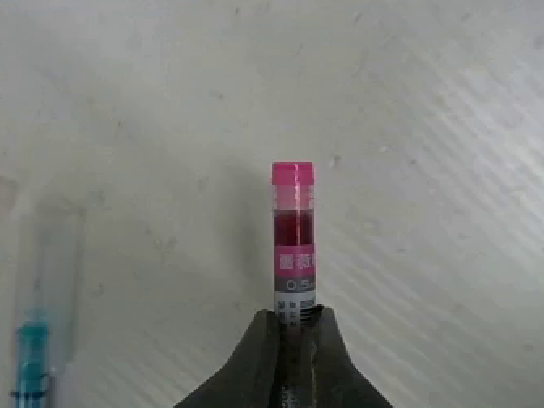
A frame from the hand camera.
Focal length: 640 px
Query: What distance separates the surface at [195, 357] from the camera (centimetres)?
Result: 17.9cm.
Query: Range to the surface at [182, 298] (centimetres)?
Result: 17.9cm.
Query: Find the distance between the surface at [21, 263] and the camera. Measure in centimetres.
Result: 18.3cm.
Query: Say the depth of the surface at [123, 311]. Measure in centimetres.
Result: 18.0cm.
Query: For this image, determine the depth of the surface at [486, 208]. Measure in centimetres.
Result: 17.1cm.
Query: the depth at the surface at [68, 214] (centimetres)?
Result: 18.1cm.
Query: In the actual world, the surface at [68, 214] is how far from the surface at [21, 263] (centimetres)?
Result: 1.9cm.
Query: In this picture, how far from the camera is the surface at [491, 305] (centimetres)?
Result: 17.1cm.
